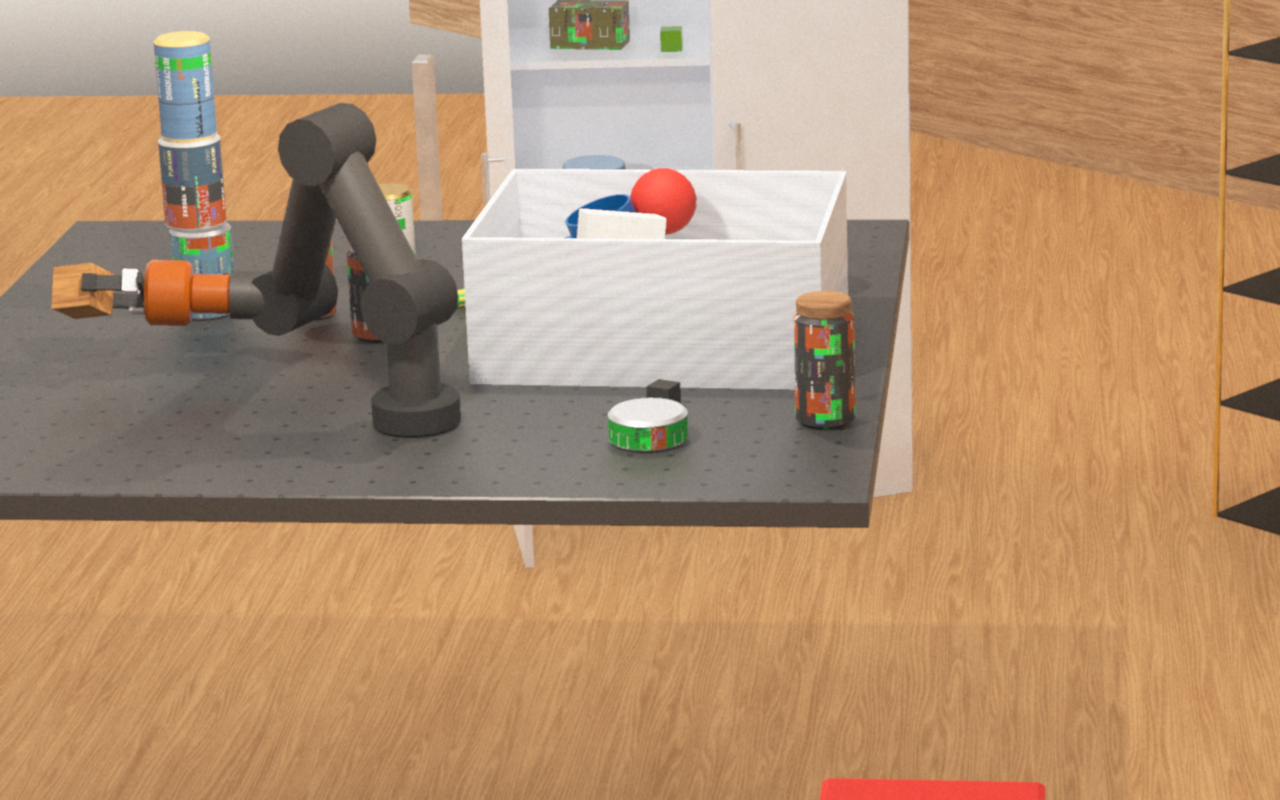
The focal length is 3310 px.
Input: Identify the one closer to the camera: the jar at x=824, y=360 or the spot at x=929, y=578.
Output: the jar at x=824, y=360
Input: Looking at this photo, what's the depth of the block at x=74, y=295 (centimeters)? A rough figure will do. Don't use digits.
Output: three hundred seventy-eight centimetres
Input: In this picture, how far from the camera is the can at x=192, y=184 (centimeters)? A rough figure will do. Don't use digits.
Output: three hundred ninety-five centimetres
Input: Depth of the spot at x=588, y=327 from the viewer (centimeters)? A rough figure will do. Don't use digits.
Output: three hundred seventy centimetres
